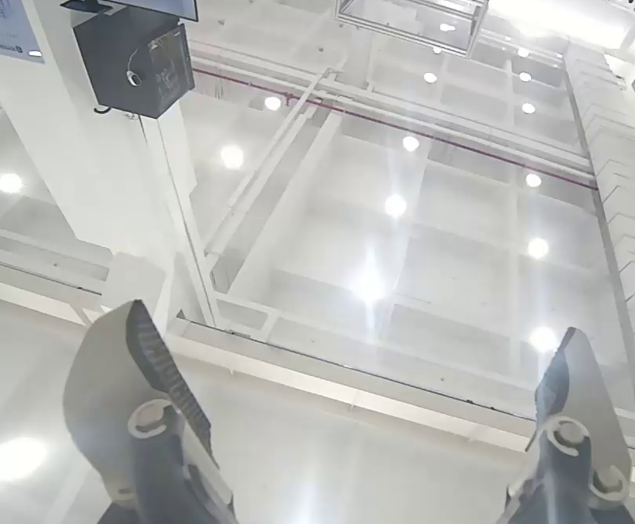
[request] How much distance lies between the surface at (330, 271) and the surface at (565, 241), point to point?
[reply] 2.73m
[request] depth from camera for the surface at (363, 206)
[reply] 3.97m
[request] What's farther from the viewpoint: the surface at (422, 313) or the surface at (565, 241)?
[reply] The surface at (565, 241)
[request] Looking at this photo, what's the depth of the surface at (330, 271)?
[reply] 3.49m
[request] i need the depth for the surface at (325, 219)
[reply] 3.92m
